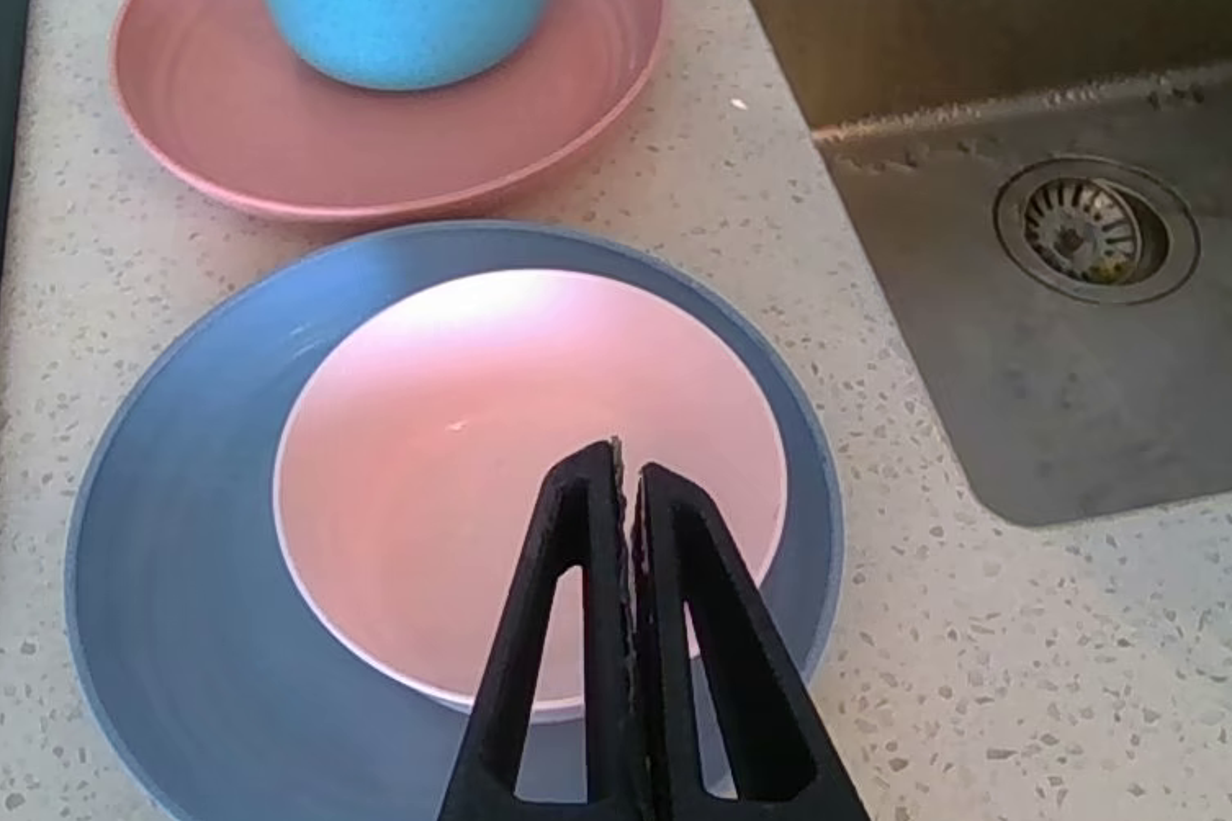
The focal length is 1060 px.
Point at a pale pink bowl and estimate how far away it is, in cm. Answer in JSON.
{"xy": [478, 421], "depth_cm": 29.2}
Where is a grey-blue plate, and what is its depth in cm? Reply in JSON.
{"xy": [184, 666], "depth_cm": 26.8}
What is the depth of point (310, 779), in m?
0.256
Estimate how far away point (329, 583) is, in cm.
25.5
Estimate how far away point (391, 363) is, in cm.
27.9
